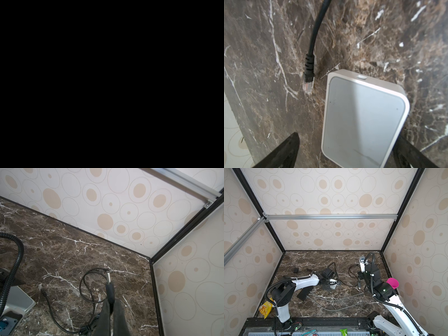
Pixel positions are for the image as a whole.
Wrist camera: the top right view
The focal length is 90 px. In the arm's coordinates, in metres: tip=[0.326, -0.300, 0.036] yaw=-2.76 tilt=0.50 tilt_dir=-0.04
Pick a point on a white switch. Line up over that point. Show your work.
White switch: pixel (362, 116)
Where the gripper would land: (346, 136)
Offset right in the image ≈ 0.015 m
Offset up in the image ≈ 0.025 m
Image right, in the arm's axes = (cos(yaw), sin(yaw)) = (cos(-2.76), sin(-2.76)) = (-0.928, -0.372)
Image up, in the arm's axes = (-sin(yaw), cos(yaw)) = (0.372, -0.928)
Move = offset right × image right + offset up × image up = 0.015 × (-0.928, -0.372) + 0.025 × (0.372, -0.928) = (-0.005, -0.029) m
Target = tip + move = (0.326, -0.300) + (-0.005, -0.029) = (0.321, -0.329) m
Length of the move = √((-0.005)² + (-0.029)²) = 0.029 m
Lined up already (within 0.02 m)? 0.029 ≥ 0.02, so no
